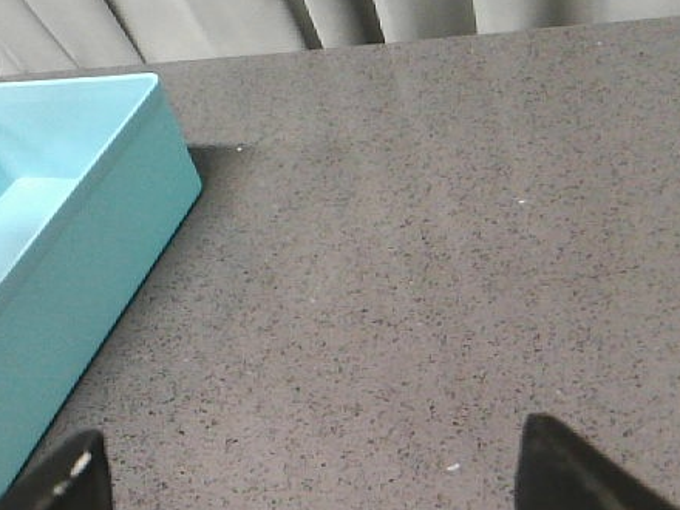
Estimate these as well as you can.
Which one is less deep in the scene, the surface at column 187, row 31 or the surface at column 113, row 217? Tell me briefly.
The surface at column 113, row 217 is the nearer one.
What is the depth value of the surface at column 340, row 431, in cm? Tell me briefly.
Looks like 41.9 cm.
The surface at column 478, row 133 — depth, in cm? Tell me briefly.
Around 56.3 cm.
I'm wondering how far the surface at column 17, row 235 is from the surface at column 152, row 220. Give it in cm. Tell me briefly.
roughly 16.4 cm
